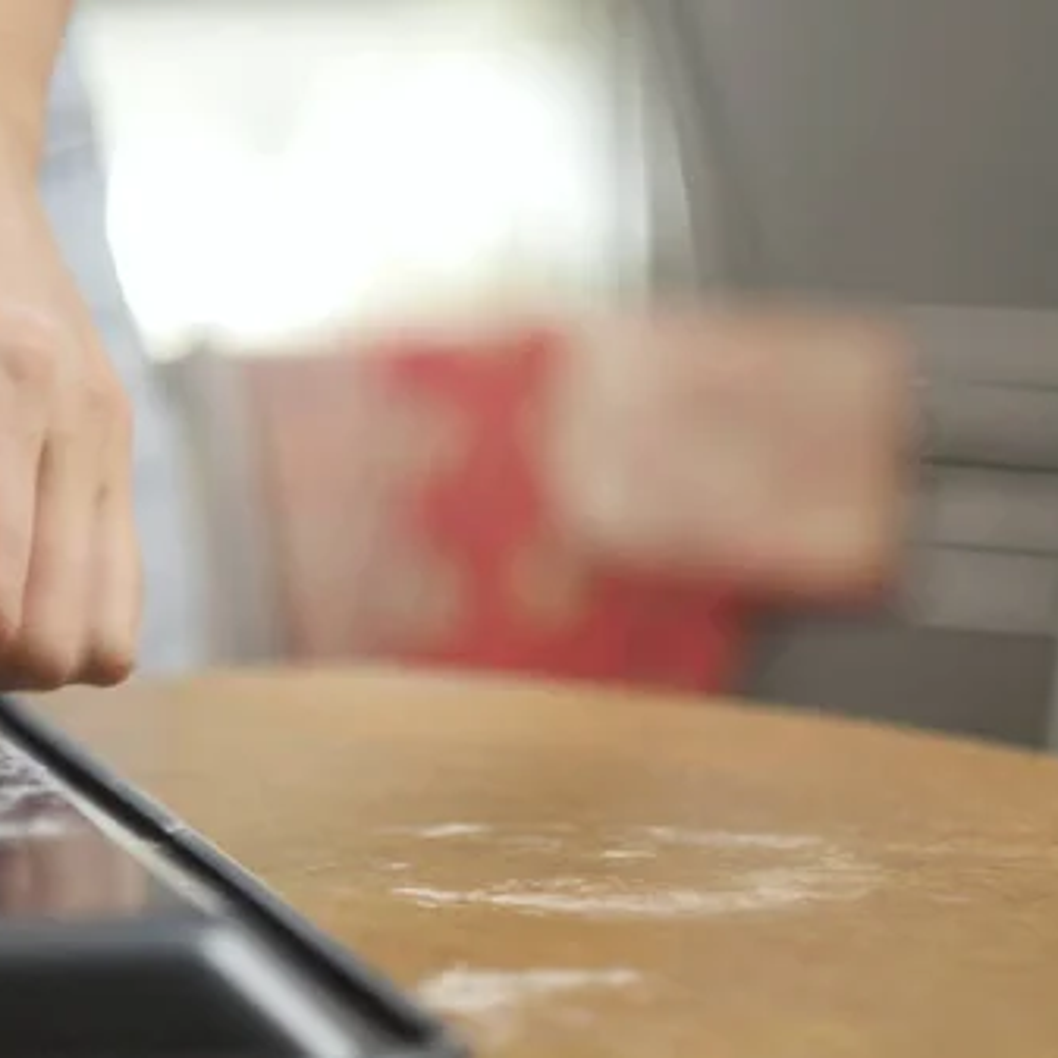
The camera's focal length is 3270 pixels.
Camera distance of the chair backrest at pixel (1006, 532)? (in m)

Approximately 1.532 m.

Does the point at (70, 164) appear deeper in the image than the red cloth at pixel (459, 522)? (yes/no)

no

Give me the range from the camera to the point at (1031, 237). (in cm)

I'd estimate 155.1 cm.

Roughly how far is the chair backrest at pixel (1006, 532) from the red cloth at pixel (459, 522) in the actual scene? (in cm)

roughly 25.7 cm

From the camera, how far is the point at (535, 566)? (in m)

Roughly 1.565 m from the viewpoint.

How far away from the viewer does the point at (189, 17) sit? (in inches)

It's 64.5 in away.

